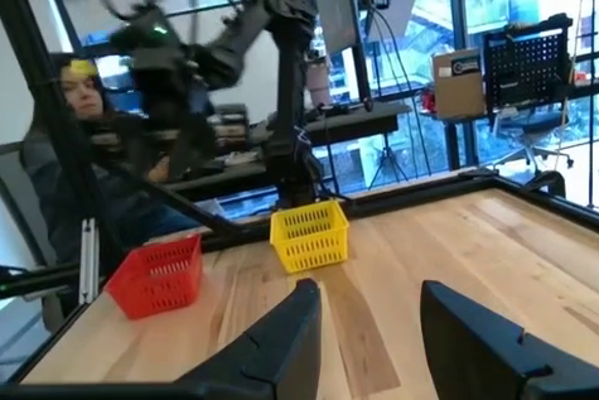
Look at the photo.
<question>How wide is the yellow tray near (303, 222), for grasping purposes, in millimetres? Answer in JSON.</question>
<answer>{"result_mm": 107}</answer>
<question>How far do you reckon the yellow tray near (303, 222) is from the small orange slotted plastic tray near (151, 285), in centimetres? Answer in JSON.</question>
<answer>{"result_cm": 25.8}</answer>
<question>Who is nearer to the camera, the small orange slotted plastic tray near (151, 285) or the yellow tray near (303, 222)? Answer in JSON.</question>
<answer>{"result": "small orange slotted plastic tray"}</answer>
